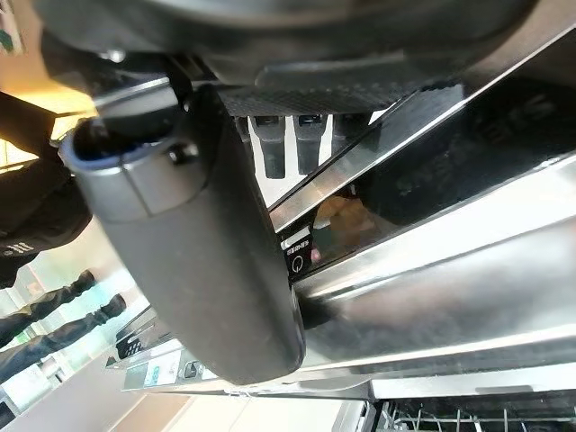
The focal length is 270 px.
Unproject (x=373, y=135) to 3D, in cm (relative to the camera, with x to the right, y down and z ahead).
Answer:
(3.1, -3.2, 9.7)

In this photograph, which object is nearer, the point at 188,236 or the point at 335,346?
the point at 188,236

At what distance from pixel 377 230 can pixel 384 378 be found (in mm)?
62

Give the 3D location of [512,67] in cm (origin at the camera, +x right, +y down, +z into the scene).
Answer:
(5.9, -4.2, 7.1)

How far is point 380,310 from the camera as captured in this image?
0.298ft

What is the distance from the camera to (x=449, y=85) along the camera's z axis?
0.073m

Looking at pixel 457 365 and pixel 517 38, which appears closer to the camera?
pixel 517 38

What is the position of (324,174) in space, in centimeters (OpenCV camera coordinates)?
(1.5, -2.1, 11.3)

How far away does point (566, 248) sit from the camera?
64mm

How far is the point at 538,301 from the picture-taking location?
0.222ft

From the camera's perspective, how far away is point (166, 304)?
79mm

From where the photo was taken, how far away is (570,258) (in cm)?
6.4

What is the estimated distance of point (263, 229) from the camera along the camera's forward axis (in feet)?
0.252

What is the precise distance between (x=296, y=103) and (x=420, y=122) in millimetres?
37

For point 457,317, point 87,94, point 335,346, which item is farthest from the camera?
point 335,346

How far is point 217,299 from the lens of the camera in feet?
0.244

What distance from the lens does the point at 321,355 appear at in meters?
0.108

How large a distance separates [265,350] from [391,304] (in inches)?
1.73

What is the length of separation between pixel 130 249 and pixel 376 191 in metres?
0.077

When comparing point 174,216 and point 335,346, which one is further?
point 335,346

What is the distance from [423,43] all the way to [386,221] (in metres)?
0.057

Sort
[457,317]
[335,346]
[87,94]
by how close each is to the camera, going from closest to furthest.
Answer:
[87,94]
[457,317]
[335,346]

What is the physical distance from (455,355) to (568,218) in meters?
0.049
